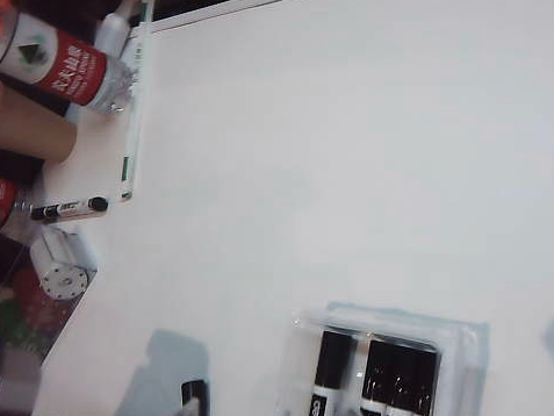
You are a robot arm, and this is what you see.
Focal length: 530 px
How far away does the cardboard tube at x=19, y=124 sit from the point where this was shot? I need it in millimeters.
614

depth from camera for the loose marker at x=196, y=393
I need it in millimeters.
376

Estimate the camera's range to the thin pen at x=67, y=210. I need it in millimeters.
587

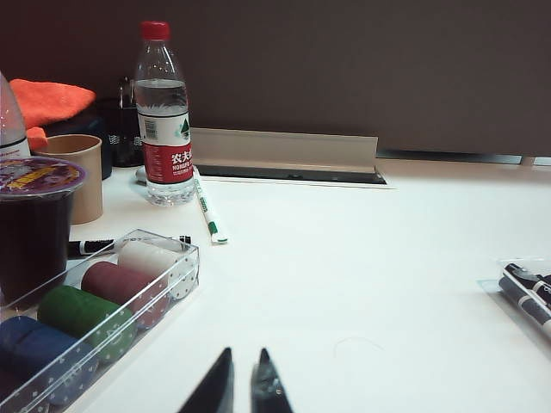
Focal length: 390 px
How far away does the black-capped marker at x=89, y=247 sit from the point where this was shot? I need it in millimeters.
412

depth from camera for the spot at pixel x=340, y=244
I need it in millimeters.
467

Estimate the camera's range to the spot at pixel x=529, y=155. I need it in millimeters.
763

